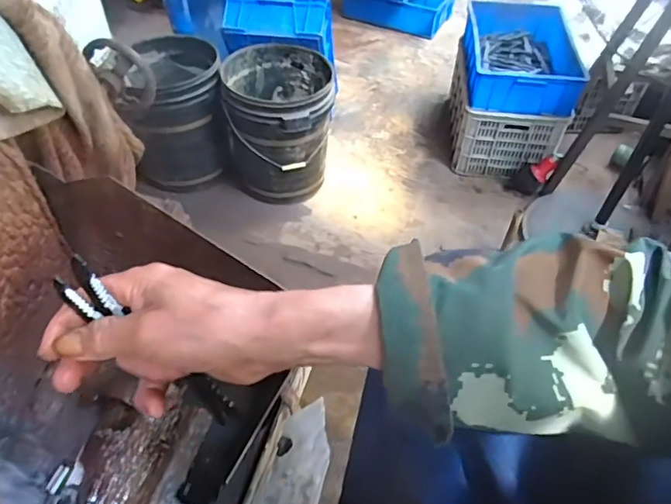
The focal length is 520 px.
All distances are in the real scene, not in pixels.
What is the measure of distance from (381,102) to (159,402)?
2186 mm

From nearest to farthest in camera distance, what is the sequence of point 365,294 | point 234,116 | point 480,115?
point 365,294 → point 234,116 → point 480,115

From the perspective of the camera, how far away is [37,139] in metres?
0.55

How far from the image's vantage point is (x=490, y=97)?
1.75 metres

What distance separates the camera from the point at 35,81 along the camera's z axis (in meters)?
0.46

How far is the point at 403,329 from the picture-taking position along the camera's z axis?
29.8cm

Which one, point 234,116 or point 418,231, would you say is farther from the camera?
point 418,231

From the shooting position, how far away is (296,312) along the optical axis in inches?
11.91

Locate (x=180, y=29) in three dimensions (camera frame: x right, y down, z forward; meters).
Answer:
(-0.613, -0.879, 2.047)

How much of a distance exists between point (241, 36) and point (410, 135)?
783 mm

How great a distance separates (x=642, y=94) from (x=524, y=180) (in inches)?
24.68

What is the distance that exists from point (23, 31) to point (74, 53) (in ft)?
0.26

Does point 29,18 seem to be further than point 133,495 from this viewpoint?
Yes

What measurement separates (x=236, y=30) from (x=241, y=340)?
169.5 cm

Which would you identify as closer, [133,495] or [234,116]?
[133,495]

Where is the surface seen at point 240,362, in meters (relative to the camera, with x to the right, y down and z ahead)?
(-0.055, 0.064, 0.302)

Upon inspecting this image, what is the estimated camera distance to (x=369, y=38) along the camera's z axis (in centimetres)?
272.4

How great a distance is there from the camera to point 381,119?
87.44 inches

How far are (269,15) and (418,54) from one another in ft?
3.51

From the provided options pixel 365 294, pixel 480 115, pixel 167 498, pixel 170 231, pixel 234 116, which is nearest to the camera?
pixel 365 294

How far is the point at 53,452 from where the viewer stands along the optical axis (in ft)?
1.72

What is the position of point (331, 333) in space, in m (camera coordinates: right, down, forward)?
(-0.003, 0.049, 0.308)

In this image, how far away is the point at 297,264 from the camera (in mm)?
1669
